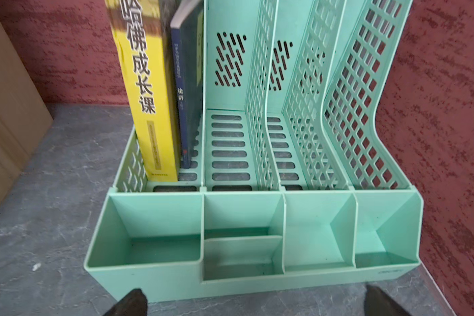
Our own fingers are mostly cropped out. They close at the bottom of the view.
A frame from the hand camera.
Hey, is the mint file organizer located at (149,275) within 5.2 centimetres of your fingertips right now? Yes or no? No.
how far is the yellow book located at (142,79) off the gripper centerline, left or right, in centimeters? Left: 10.6 centimetres.
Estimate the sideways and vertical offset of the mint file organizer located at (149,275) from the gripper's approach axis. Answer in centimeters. Left: 8.4 centimetres; down: 6.3 centimetres.
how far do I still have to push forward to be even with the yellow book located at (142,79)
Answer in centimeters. 16.7 centimetres.
